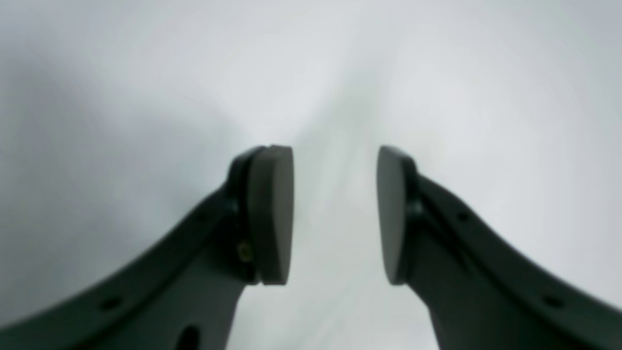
Quick one: the point at <349, 147> nearer the lens than the point at <508, 40>? (Y/N)
Y

I'd like the distance from the camera to the point at <385, 324>. Reply in plain English.
The point at <385, 324> lies at roughly 8.8 inches from the camera.

Tell me the distance from the camera to the point at <335, 130>. Reply in plain English.
The distance from the camera to the point at <335, 130> is 10.3 inches.

Estimate the distance between the camera and the point at <201, 61>. Reply in plain English.
In this image, the depth of the point at <201, 61> is roughly 10.3 inches.

Find out if the point at <342, 43> is farther than 5 inches from the camera
(Y/N)
Y

